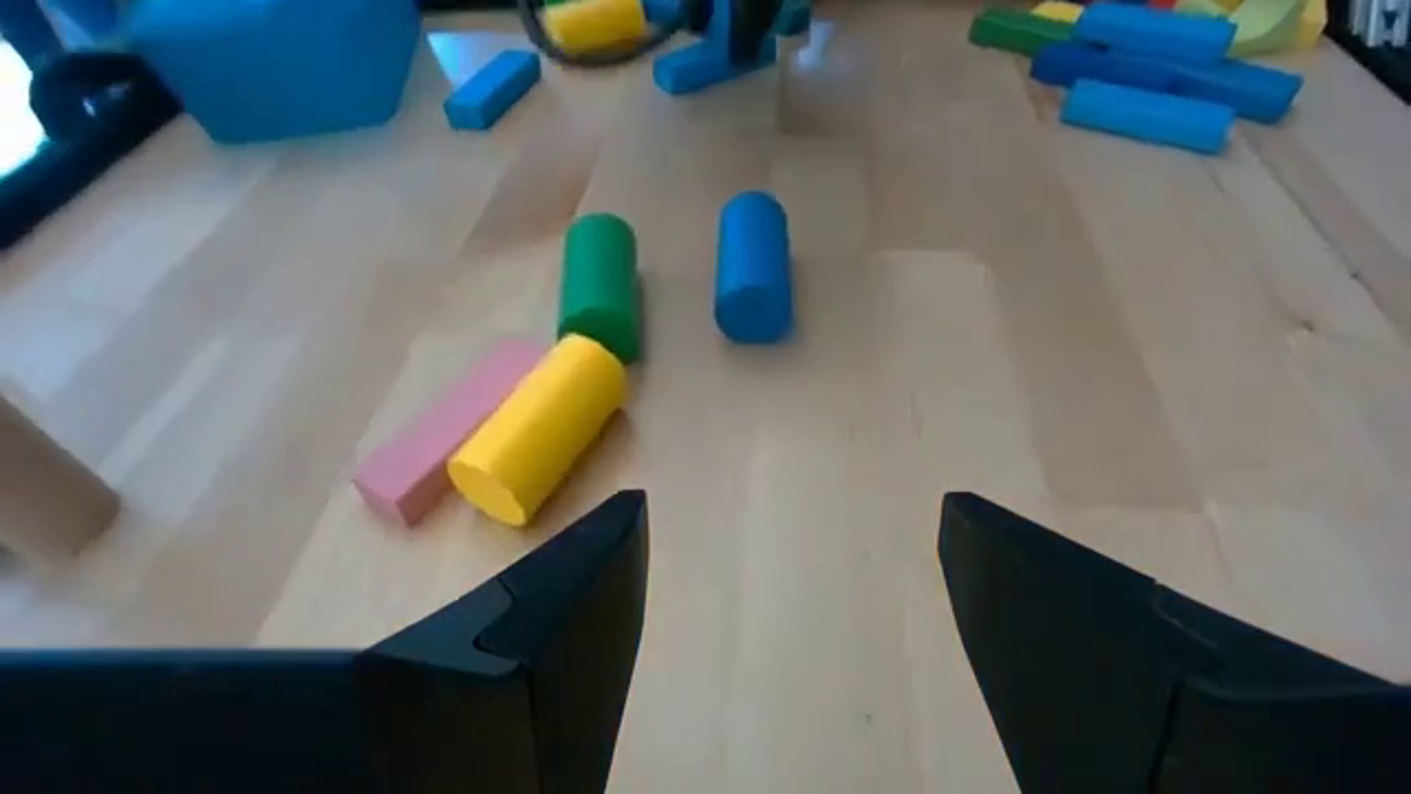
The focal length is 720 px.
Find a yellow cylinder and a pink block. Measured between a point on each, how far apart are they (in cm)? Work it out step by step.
Yellow cylinder: pixel (508, 466), depth ≈ 21.4 cm
Pink block: pixel (404, 484), depth ≈ 22.5 cm
Difference in the image plane ≈ 3.7 cm
Depth difference = 22.5 − 21.4 = 1.1 cm
Distance = √(difference in the image plane² + depth difference²) = √(3.7² + 1.1²) = 3.9 cm
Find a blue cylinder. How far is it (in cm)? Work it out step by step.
Position in the image: (752, 285)
Edges: (717, 267), (788, 267)
Apparent span = 788 − 717 = 71 px
Real span ≈ 2.6 cm
Depth = focal length × real span / apparent span = 720 × 2.6 / 71 = 26.4 cm
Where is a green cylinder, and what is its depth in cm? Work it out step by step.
Position in the image: (600, 307)
Edges: (563, 288), (636, 288)
Apparent span = 636 − 563 = 73 px
Real span ≈ 2.7 cm
Depth = focal length × real span / apparent span = 720 × 2.7 / 73 = 26.6 cm
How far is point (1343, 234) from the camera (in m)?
0.302
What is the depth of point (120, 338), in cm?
30.6
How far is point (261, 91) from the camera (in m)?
0.398
